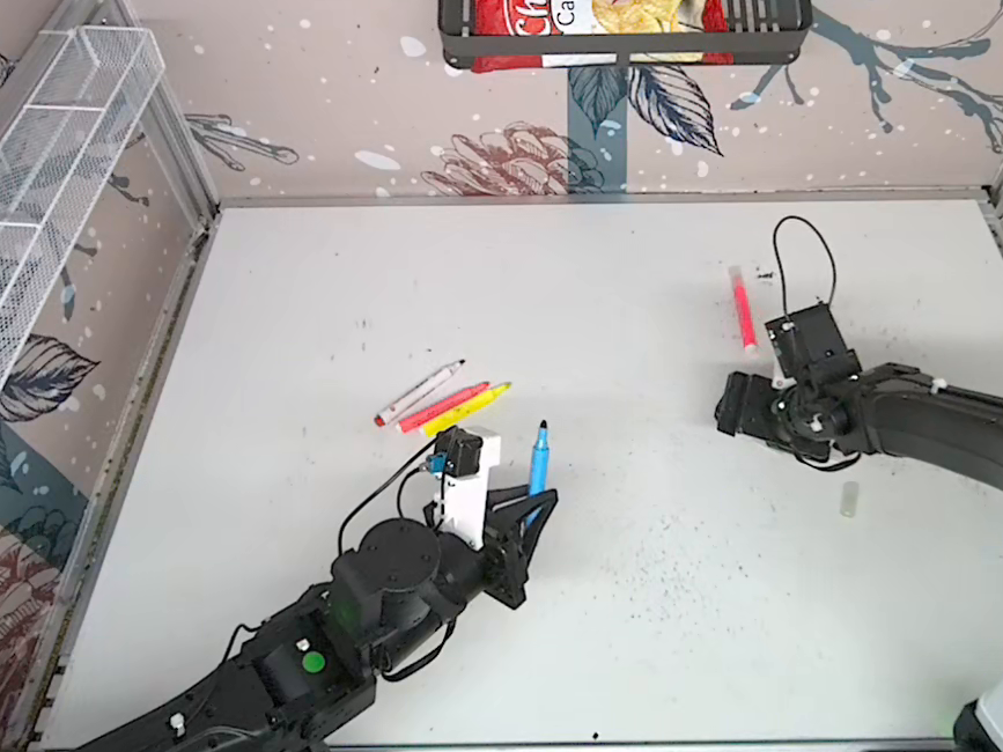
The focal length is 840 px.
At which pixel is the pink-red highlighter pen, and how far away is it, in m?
(742, 297), 1.126 m
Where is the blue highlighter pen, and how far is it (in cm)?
(540, 478), 74.7 cm
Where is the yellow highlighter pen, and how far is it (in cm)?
(469, 410), 100.0 cm
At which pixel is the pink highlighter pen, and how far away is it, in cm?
(407, 426), 99.6 cm
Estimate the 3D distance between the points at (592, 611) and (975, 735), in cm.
35.5
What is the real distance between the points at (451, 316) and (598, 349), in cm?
19.7
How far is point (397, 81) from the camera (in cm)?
112.7
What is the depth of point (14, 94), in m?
0.835
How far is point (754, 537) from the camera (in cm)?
92.1
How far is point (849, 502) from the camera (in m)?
0.929
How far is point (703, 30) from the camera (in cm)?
90.4
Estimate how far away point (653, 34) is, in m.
0.899
